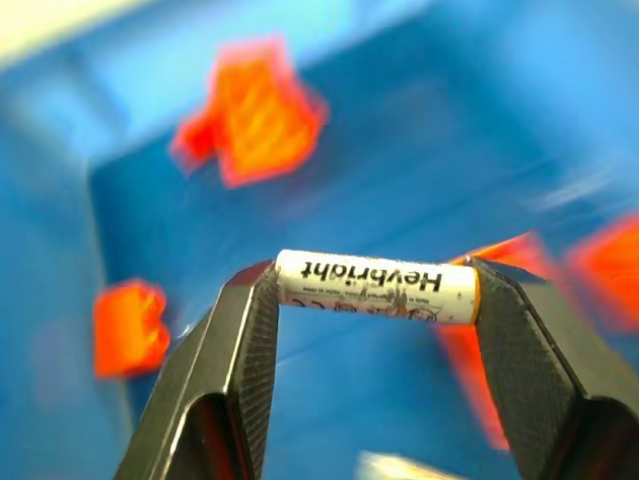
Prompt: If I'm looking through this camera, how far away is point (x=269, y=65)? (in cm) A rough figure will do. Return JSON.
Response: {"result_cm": 18}

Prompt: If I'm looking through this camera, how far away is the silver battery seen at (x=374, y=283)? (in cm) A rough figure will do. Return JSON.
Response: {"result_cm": 9}

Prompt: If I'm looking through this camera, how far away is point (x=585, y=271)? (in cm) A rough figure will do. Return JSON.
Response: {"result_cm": 13}

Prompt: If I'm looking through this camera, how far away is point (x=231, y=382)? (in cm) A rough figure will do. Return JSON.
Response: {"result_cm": 6}

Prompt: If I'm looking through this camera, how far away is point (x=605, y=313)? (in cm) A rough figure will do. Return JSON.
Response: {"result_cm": 12}

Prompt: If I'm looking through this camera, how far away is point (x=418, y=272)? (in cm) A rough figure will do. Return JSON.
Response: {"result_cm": 9}

